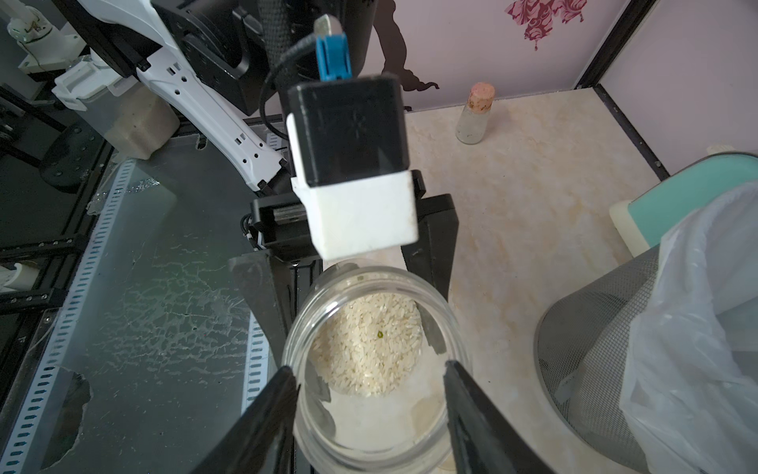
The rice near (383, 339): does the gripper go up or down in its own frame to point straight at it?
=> down
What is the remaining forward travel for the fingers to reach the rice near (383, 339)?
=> 48 millimeters
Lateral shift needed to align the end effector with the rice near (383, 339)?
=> right 7 millimeters
